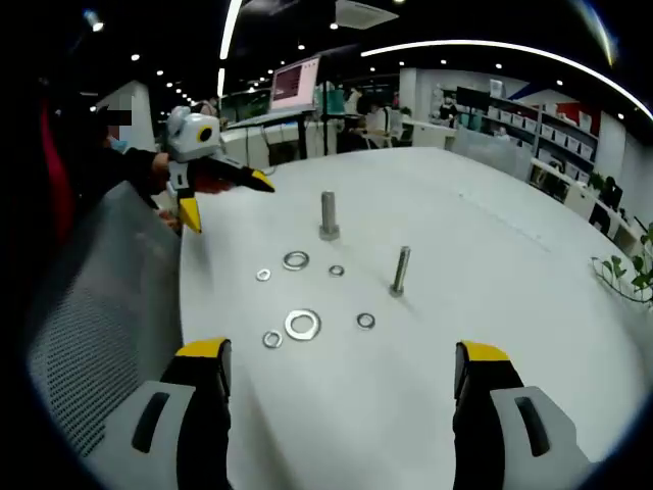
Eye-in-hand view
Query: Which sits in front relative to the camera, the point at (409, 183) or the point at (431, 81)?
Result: the point at (409, 183)
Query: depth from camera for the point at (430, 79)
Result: approximately 288.7 cm
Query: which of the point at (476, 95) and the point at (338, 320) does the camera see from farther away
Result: the point at (476, 95)
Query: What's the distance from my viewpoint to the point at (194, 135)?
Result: approximately 20.2 cm
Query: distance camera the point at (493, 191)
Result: approximately 48.2 cm
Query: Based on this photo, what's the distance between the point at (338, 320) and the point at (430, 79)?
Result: approximately 464.4 cm
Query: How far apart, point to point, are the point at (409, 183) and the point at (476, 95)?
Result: approximately 343.8 cm
